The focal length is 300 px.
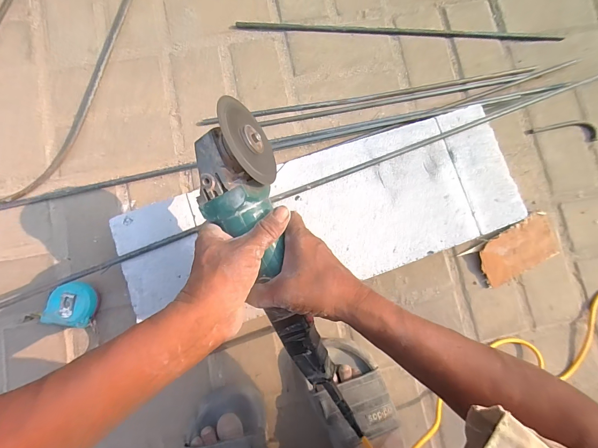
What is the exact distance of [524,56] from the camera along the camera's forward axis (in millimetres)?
581

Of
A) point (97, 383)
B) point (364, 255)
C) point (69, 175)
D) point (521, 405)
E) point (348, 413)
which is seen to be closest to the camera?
point (97, 383)

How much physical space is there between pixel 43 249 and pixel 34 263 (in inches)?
0.99

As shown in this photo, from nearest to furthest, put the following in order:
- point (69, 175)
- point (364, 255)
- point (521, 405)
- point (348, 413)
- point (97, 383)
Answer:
point (97, 383), point (521, 405), point (348, 413), point (364, 255), point (69, 175)

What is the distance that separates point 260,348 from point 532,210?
0.54 meters

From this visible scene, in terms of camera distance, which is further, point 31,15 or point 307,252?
point 31,15

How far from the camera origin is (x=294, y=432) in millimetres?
485

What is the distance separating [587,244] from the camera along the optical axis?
556 millimetres

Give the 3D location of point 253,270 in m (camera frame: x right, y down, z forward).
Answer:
(-0.041, 0.043, 0.278)

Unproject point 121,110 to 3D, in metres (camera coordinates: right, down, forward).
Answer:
(-0.305, -0.196, 0.524)

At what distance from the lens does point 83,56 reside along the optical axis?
1.733 feet

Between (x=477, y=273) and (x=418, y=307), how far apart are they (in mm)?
123

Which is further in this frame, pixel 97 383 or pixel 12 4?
pixel 12 4

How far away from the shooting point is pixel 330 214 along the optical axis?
0.46m

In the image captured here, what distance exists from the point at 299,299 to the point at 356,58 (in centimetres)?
48.2

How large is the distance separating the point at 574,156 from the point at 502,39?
0.26 m

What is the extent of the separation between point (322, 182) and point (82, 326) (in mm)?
426

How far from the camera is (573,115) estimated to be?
56.5 centimetres

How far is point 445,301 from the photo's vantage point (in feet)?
1.74

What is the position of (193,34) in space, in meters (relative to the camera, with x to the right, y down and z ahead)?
(-0.189, -0.342, 0.549)

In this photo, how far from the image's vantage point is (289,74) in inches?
21.74

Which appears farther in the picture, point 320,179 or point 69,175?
point 69,175

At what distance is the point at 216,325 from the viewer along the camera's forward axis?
25.7 cm
